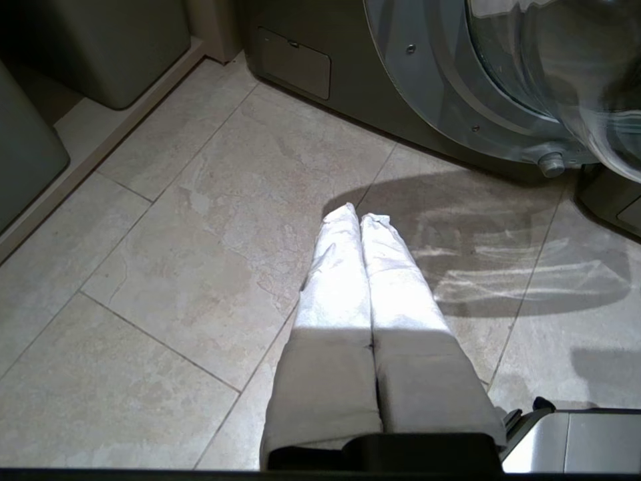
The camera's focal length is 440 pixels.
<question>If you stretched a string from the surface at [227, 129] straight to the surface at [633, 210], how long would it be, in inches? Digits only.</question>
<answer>30.6</answer>
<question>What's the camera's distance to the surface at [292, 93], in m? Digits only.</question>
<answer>0.955</answer>
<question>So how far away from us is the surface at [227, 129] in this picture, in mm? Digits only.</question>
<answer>905</answer>
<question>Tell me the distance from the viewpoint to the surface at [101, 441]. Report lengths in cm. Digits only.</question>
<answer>63.6</answer>
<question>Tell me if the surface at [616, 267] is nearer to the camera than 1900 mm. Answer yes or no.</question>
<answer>yes</answer>
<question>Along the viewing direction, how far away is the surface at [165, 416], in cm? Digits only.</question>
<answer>65.3</answer>
